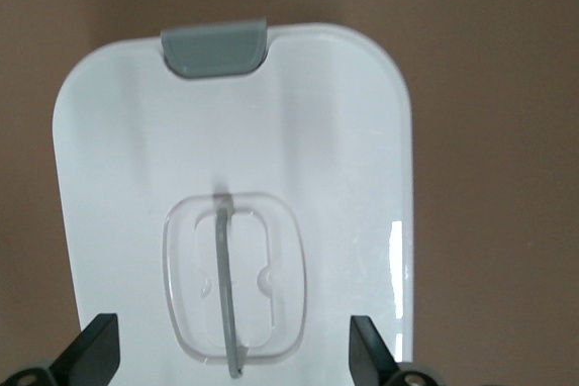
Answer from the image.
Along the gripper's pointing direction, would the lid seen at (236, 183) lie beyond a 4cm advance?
Yes

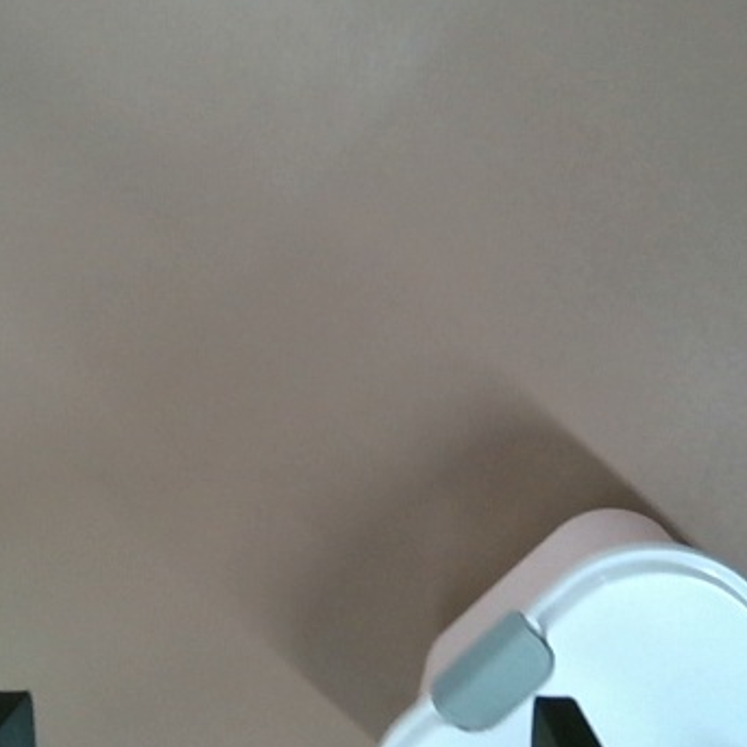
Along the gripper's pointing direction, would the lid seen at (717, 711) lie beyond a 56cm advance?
No

